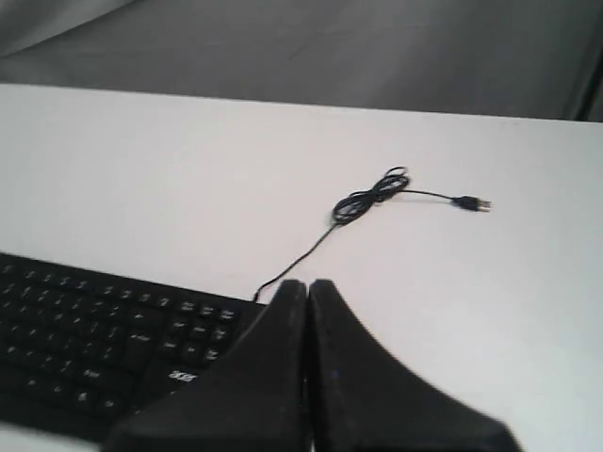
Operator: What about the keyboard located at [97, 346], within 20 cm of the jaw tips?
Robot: No
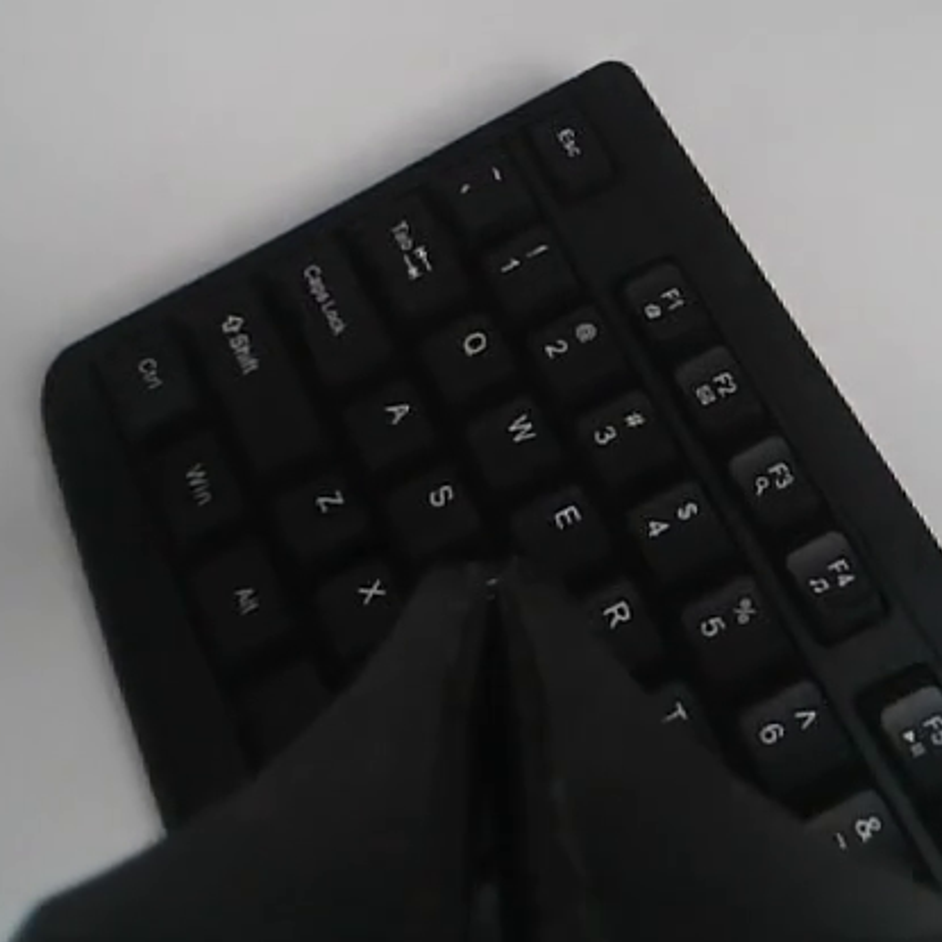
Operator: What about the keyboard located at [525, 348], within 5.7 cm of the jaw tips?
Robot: No
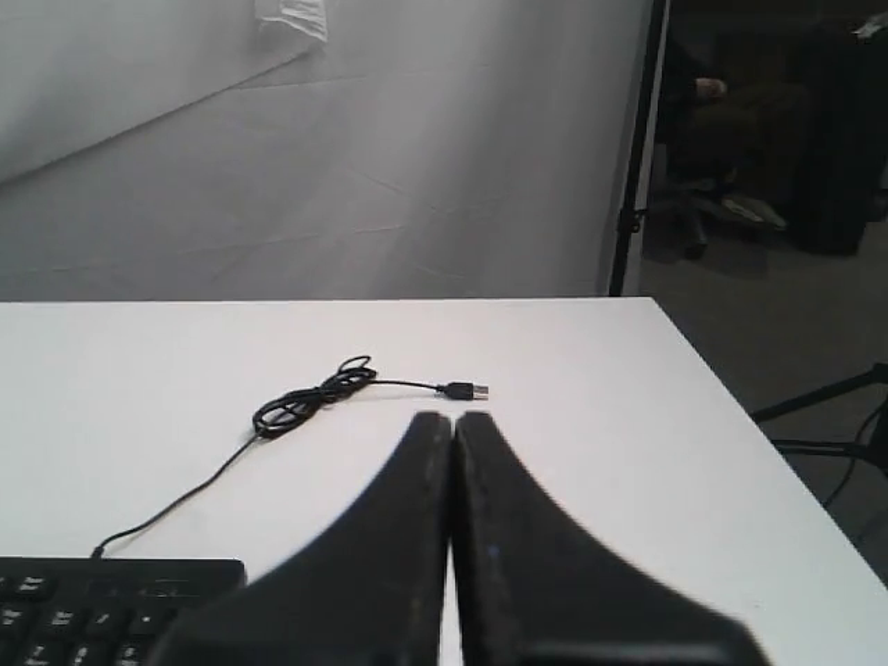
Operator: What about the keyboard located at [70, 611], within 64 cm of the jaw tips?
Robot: Yes
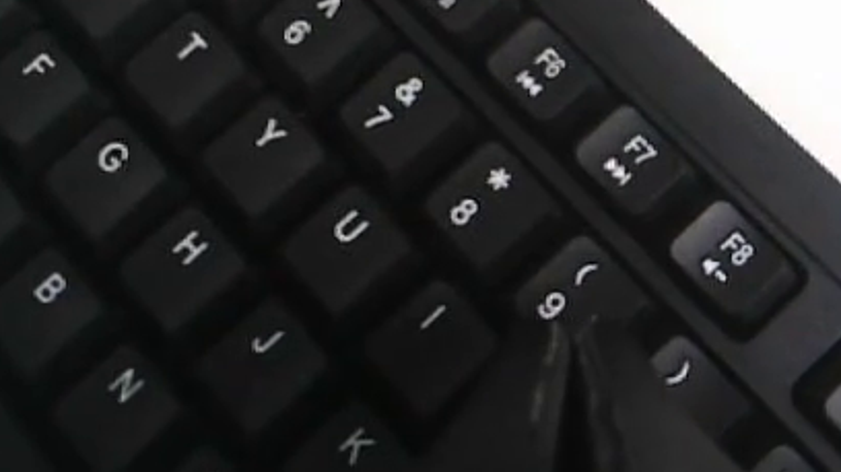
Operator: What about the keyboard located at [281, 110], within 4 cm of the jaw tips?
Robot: No
